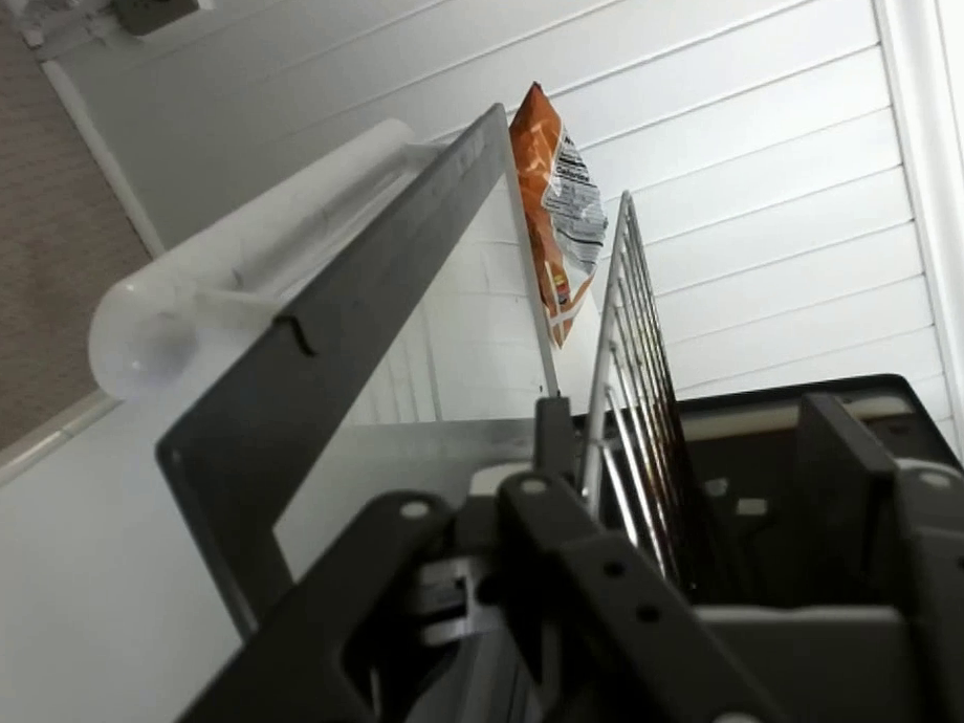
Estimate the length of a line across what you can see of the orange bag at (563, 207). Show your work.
True size ~ 14.1 cm
Opposite edges: (541, 87), (581, 304)
Size in pixels = sqrt((581 - 541)**2 + (304 - 87)**2) = 221 px
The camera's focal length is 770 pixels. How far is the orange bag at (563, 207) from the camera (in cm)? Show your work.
Depth = focal length * true size / size in pixels = 770 * 14.1 / 221 = 49.1 cm
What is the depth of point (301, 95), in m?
1.138
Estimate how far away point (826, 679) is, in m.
0.086
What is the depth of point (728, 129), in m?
1.084
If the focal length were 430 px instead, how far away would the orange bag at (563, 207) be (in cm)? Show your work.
Depth = focal length * true size / size in pixels = 430 * 14.1 / 221 = 27.4 cm
